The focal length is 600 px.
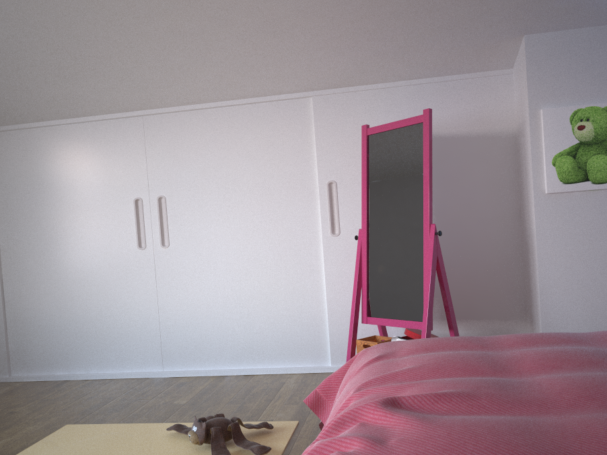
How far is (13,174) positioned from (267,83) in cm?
191

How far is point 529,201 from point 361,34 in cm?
128

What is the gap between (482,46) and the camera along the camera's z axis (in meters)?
3.28

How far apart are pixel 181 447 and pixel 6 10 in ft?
7.08

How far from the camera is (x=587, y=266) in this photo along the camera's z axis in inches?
123

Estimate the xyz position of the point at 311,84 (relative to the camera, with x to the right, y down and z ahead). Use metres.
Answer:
(0.05, -0.86, 3.63)

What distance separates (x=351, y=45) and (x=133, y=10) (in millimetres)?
1120

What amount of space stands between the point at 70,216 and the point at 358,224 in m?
1.94

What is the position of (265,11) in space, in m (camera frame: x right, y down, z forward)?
(-0.18, -1.03, 2.89)

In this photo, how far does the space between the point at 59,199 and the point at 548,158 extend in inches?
121

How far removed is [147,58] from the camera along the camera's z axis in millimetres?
3275

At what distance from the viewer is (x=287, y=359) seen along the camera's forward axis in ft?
12.4

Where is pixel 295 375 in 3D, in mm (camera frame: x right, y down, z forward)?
(-48, 930, 3707)

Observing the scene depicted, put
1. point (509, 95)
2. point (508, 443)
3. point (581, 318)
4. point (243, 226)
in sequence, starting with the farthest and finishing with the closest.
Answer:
point (243, 226)
point (509, 95)
point (581, 318)
point (508, 443)

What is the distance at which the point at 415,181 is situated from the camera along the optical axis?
3149mm

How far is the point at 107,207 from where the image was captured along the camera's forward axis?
157 inches

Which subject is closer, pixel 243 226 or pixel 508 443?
pixel 508 443

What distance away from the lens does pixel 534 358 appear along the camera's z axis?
1.78 meters

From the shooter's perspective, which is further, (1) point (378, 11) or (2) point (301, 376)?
(2) point (301, 376)

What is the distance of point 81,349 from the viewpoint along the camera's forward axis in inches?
158

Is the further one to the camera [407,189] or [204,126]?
[204,126]

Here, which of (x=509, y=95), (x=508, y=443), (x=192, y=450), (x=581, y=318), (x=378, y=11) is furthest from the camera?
(x=509, y=95)

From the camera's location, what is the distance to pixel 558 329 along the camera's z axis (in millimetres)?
3153
